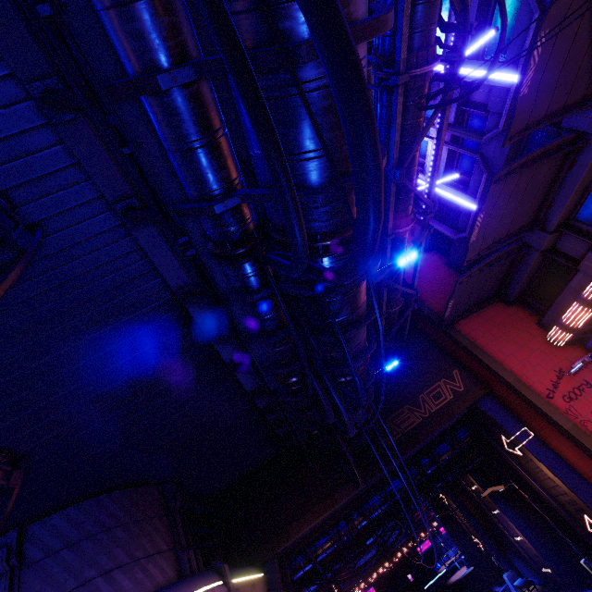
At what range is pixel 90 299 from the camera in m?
5.53

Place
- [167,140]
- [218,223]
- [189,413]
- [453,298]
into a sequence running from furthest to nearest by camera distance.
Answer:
[453,298]
[189,413]
[218,223]
[167,140]

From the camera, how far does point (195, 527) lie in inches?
466

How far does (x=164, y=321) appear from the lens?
263 inches

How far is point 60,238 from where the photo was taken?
470 cm

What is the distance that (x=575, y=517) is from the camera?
1369 centimetres

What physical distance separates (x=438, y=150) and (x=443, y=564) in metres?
63.9

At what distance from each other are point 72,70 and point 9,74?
28.5 inches

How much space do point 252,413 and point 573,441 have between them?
13.4 metres

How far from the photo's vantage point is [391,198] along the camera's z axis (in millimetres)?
9922

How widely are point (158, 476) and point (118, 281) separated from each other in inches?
346

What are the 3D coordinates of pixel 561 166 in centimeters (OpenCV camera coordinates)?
(1015, -494, 1134)

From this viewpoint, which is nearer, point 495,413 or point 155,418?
point 155,418

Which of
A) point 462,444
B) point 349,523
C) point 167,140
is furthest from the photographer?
point 462,444

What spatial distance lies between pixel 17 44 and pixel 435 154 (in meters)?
10.3

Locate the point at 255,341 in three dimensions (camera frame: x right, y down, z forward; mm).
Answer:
(-931, 1059, 6848)

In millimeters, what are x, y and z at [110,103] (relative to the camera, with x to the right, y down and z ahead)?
(-1453, -1511, 2318)

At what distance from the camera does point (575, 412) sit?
506 inches

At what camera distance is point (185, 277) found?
229 inches

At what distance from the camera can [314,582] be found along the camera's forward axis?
1584cm

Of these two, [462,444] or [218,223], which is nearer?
[218,223]

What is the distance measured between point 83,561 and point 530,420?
18.1 m

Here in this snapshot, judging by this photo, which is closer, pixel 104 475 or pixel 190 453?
pixel 104 475
